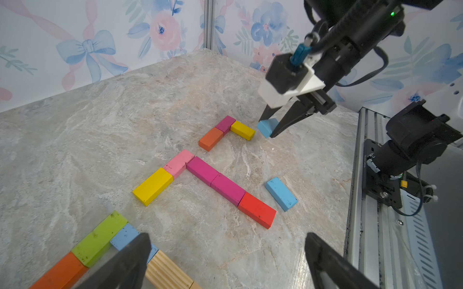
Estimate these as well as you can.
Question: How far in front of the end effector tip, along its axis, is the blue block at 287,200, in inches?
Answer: Approx. 6.3in

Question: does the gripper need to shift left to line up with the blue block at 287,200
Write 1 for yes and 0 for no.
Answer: 0

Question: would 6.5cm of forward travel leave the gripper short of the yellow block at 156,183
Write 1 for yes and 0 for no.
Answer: 1

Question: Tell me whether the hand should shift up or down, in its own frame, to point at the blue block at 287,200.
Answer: Down

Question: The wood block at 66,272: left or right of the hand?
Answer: Left

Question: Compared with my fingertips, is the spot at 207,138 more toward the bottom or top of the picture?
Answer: Top

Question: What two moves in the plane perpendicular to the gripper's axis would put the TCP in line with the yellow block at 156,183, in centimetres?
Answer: Left 12.4cm, then down 9.2cm

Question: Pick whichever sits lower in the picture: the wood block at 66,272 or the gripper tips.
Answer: The wood block at 66,272

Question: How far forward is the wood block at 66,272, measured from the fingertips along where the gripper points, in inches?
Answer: Approx. 1.8in

